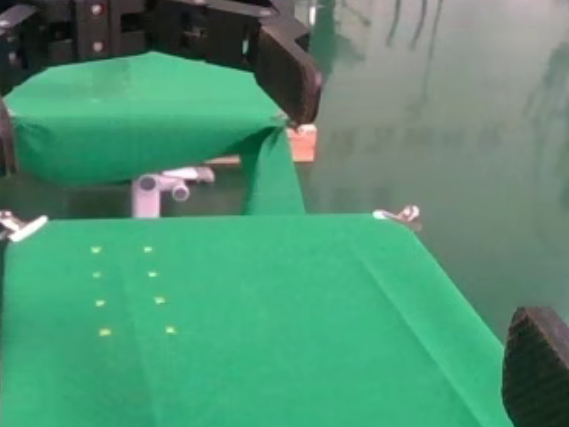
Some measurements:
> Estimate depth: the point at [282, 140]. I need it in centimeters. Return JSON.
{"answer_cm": 152.3}
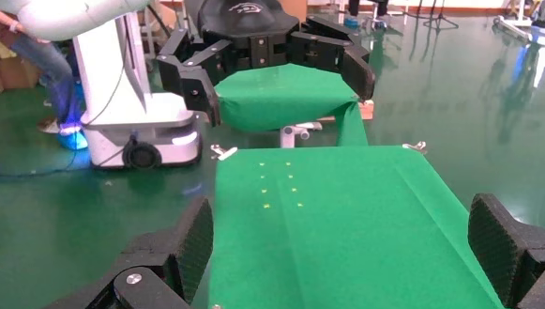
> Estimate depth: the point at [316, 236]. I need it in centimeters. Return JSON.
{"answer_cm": 79.4}
